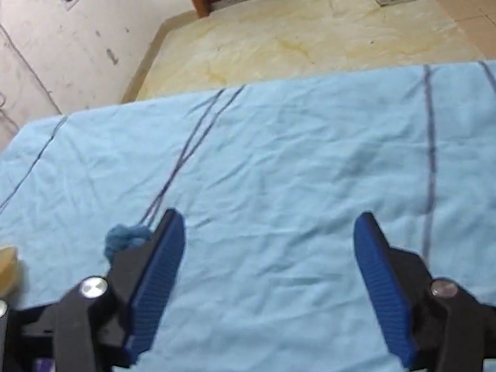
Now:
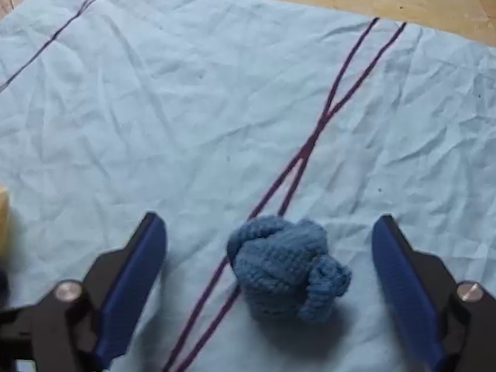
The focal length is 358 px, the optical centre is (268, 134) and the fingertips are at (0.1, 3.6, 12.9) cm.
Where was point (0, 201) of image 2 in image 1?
[11, 251]
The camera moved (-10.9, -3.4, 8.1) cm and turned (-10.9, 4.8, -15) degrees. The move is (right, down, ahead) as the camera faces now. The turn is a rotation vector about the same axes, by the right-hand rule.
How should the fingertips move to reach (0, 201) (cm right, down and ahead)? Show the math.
Same point in image 1: (11, 251)
Lens distortion: large, but it mostly cancels out here
With the camera's turn undone = (11, 251) rotated by (10.9, -4.8, 15) degrees = (-44, 109)
Parallax in y = 109 - 201 = -92 px
Pixels from centre = 109 - 134 = -25 px
Depth = (focal length * move down - pixels from centre * move ahead) / parallax = (358 * (-3.4) - (-25) * 8.1) / (-92) = (-1217.2 - (-202.5)) / (-92) = -1014.7 / (-92) = 11.0 cm
Right of the camera ~ -10.6 cm
Down from the camera ~ 2.6 cm
Offset = (right, down, depth) - fingertips = (-10.6, 2.6, 11.0) - (0.1, 3.6, 12.9) = (-10.7, -1.0, -1.9) cm
Is that point where the fingertips would close? no
